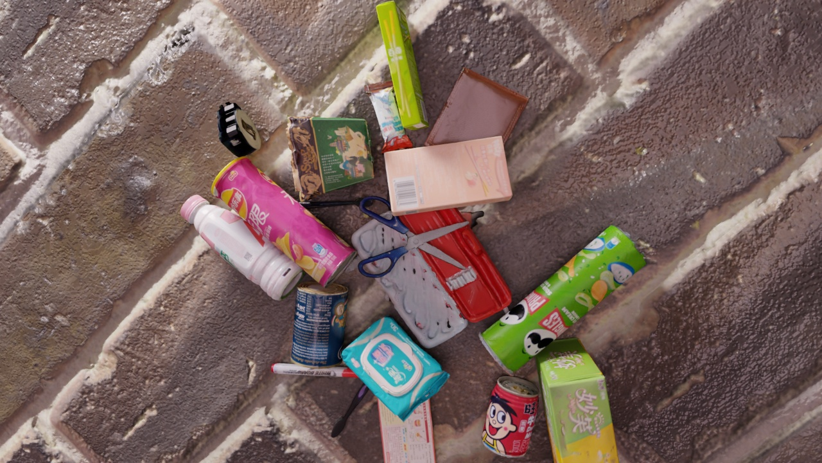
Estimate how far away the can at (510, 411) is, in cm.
83.0
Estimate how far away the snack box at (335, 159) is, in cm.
80.4
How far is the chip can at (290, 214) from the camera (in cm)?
82.5
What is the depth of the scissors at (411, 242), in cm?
79.6
